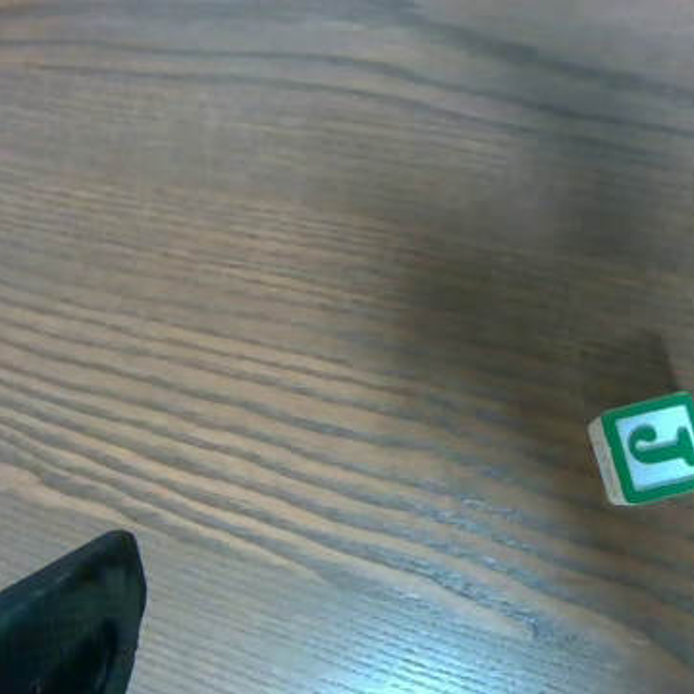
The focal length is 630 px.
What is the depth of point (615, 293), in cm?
23.8
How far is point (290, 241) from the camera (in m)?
0.26
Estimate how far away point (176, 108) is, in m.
0.28
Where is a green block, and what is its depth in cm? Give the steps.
Position in the image: (648, 434)
Opposite edges: (641, 404), (664, 497)
Size in the image = sqrt((664 - 641)^2 + (497 - 404)^2) = 96 px
Physical size: about 2.9 cm
Distance = focal length * physical size / size in the image = 630 * 2.9 / 96 = 19.0 cm
